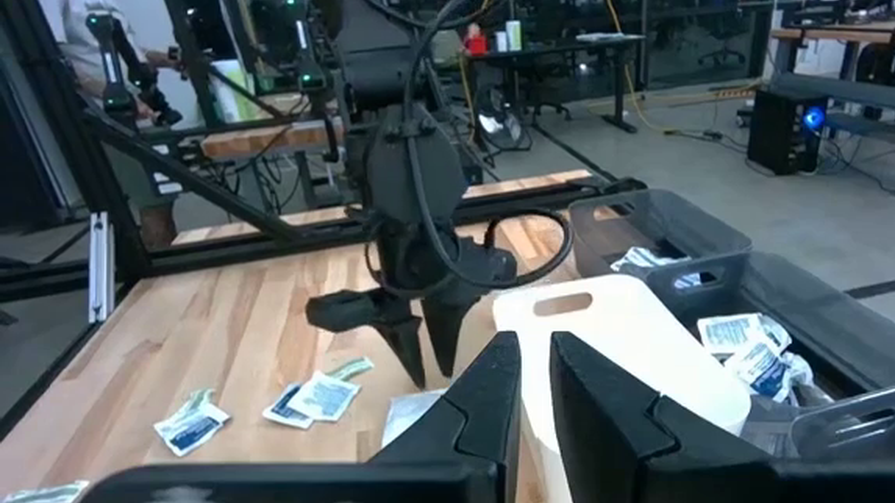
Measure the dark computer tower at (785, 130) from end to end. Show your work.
Actual span ~ 47.2 cm
Endpoints: (779, 174), (792, 92)
Apparent span = sqrt((792 - 779)**2 + (174 - 92)**2) = 83 px
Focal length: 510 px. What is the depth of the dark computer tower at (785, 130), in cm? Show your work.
Distance = focal length * actual span / apparent span = 510 * 47.2 / 83 = 290.0 cm
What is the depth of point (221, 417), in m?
0.453
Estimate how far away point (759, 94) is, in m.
3.171
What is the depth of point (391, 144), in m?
0.314
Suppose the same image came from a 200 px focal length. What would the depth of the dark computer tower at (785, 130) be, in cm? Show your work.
Distance = focal length * actual span / apparent span = 200 * 47.2 / 83 = 113.7 cm
